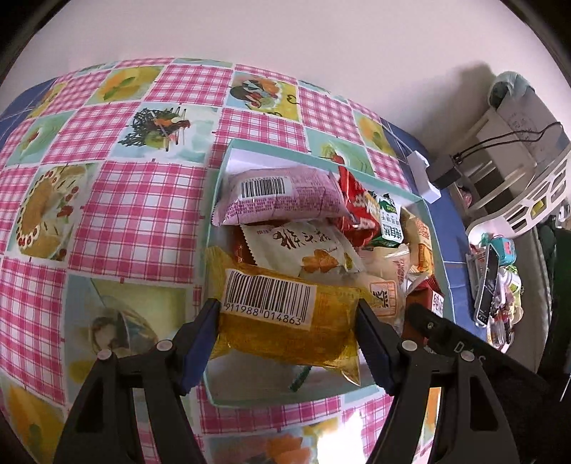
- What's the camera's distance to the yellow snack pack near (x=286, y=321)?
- about 10.0 centimeters
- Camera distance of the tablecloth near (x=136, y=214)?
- about 16.5 centimeters
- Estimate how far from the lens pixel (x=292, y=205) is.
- about 15.8 centimeters
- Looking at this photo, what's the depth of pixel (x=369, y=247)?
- about 21.4 centimeters
